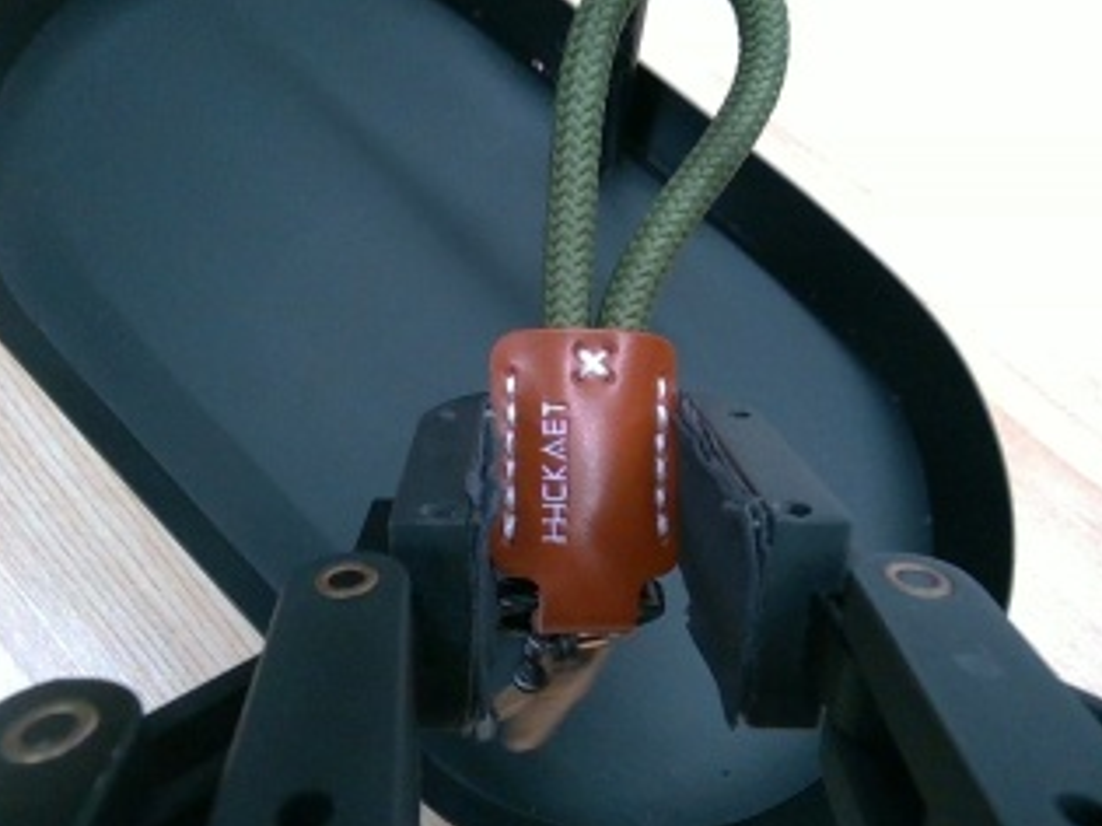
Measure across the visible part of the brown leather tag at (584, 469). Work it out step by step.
Real span: about 3.5 cm
Opposite edges: (584, 330), (584, 631)
Apparent span = 631 - 330 = 301 px
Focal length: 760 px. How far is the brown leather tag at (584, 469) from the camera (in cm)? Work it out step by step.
Depth = focal length * real span / apparent span = 760 * 3.5 / 301 = 8.8 cm
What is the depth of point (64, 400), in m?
0.195
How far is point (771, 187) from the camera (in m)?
0.182
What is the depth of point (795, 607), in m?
0.074
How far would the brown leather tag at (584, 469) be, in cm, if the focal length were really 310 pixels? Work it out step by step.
Depth = focal length * real span / apparent span = 310 * 3.5 / 301 = 3.6 cm
